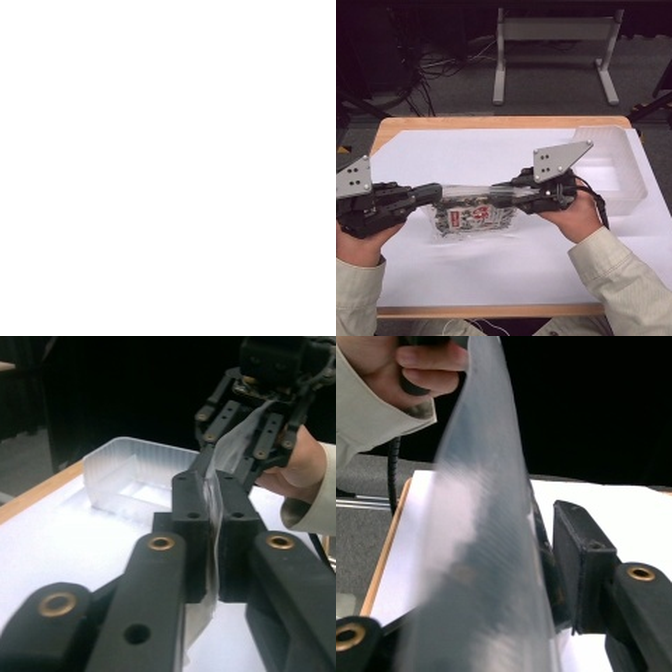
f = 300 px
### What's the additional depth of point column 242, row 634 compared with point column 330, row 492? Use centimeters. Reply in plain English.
Point column 242, row 634 is farther by 5.9 cm.

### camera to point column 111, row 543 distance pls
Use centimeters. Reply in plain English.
I'd say 49.0 cm.

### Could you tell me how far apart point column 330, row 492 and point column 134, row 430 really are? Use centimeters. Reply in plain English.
Roughly 106.1 cm in a straight line.

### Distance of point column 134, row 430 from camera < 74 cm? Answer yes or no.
No.

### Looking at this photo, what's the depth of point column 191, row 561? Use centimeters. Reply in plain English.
The depth is 8.5 cm.

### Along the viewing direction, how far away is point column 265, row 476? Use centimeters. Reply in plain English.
Close to 30.9 cm.

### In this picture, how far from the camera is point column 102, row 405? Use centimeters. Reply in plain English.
It's roughly 134.3 cm from the lens.

